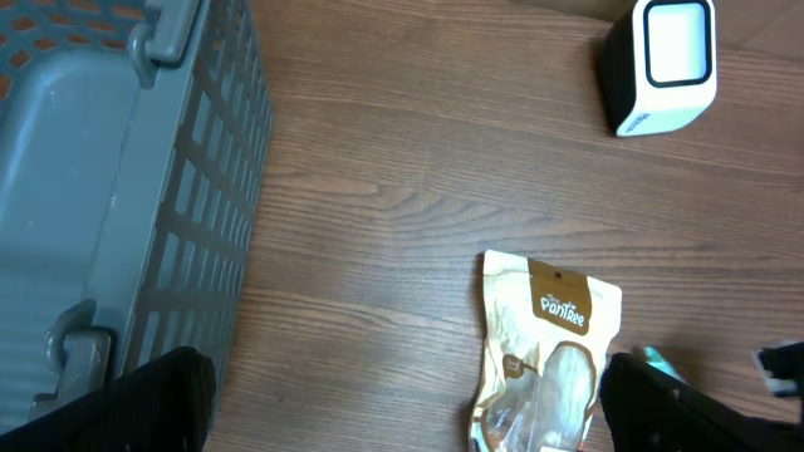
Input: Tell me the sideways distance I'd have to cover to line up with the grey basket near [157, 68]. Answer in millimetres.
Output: 100 millimeters left
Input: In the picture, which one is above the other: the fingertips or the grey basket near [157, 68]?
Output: the grey basket near [157, 68]
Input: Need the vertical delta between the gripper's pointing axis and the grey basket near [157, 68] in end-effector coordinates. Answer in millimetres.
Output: 58 millimeters up
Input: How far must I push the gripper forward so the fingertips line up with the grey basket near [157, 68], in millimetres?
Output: 106 millimeters
